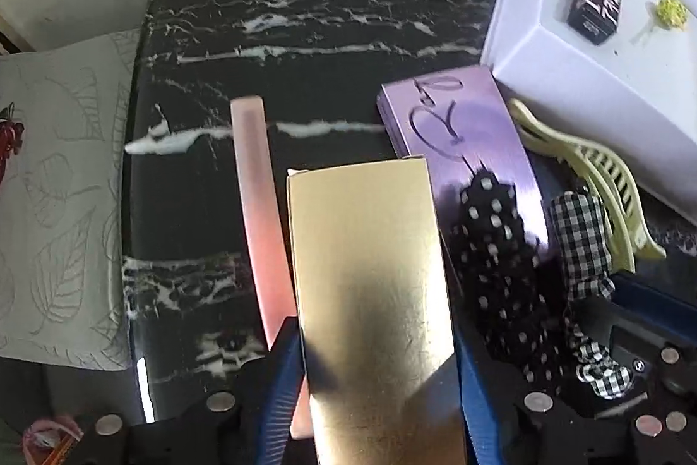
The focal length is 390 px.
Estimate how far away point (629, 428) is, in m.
0.062
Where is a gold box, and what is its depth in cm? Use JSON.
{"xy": [368, 262], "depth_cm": 9.9}
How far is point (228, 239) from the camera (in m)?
0.147
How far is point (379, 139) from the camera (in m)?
0.162
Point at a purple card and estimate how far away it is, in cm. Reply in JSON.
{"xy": [452, 119], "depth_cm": 15.0}
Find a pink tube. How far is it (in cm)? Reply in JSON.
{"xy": [266, 245], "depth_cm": 13.9}
